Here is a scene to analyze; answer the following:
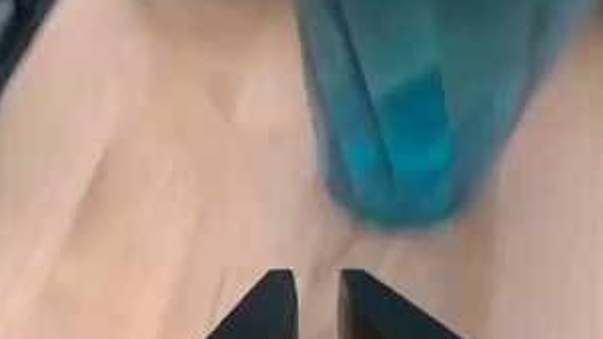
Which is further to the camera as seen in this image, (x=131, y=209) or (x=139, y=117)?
(x=139, y=117)

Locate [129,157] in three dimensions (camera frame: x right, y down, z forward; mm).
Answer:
(-68, -5, 251)

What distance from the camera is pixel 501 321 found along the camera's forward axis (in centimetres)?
21.3

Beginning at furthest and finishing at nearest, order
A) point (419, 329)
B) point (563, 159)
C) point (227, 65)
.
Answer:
point (227, 65), point (563, 159), point (419, 329)

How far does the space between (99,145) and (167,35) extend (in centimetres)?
6.2

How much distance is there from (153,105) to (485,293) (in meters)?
0.147

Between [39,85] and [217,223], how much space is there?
10.6 cm

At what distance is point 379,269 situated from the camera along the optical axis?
224 mm

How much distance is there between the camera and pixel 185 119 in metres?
0.261

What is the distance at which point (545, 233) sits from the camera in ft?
0.755

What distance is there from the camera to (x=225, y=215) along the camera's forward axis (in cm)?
23.7

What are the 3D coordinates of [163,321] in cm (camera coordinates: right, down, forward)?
(-4.7, 5.1, 21.5)

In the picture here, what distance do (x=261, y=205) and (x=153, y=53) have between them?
9.1cm

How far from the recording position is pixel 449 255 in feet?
0.741

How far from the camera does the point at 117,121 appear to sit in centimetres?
26.1

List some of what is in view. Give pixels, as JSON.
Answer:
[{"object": "cup", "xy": [429, 19]}]

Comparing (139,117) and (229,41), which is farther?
(229,41)

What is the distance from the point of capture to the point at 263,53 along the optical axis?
0.279m
